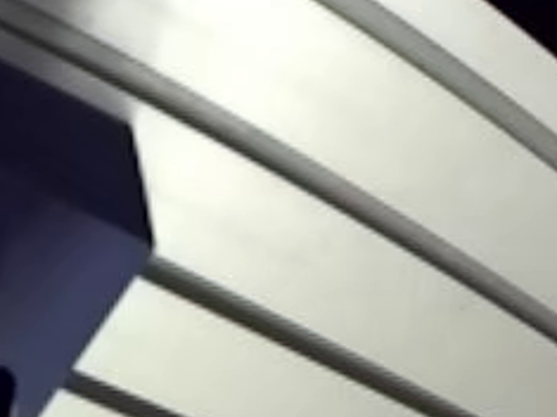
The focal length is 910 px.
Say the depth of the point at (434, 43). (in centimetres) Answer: 26.5 cm
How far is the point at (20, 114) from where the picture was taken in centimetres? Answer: 21.2 cm
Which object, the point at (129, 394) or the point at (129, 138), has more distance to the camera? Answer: The point at (129, 394)
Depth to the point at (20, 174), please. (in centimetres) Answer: 18.4 cm
